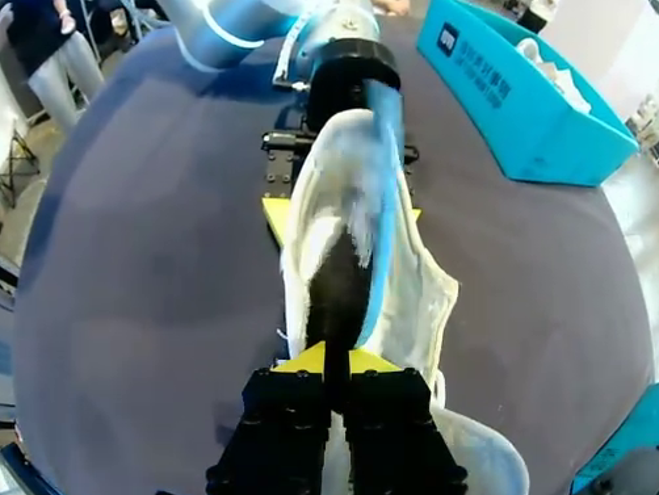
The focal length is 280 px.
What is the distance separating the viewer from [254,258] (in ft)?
0.731

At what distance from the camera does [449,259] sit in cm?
24.0

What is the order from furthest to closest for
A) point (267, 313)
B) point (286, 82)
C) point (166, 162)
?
point (166, 162)
point (286, 82)
point (267, 313)

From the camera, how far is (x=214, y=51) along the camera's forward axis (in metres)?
0.247

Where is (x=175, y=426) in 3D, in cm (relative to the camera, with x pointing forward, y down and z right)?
(15.7, 13.9, -12.1)

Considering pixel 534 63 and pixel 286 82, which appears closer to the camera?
pixel 286 82

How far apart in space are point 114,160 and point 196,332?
9.64 inches

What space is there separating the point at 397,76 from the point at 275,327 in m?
0.209

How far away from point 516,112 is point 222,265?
1.205 feet

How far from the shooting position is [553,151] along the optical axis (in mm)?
242

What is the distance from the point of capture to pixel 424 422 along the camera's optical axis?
0.067m

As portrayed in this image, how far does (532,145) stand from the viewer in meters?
0.243

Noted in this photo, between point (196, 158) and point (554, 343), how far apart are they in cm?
43.5

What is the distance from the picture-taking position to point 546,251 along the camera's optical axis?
0.257m

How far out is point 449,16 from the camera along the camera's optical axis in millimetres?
309

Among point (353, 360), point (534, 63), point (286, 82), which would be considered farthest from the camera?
point (534, 63)

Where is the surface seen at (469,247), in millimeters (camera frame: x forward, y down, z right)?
(247, 1, 137)

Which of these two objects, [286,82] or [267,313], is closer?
[267,313]

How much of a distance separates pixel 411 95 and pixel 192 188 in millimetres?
321

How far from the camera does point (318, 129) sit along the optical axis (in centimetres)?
22.1

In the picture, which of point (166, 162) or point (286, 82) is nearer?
point (286, 82)

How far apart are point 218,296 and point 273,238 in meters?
0.067

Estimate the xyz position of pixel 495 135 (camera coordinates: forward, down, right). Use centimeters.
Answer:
(30.2, -15.0, 22.3)
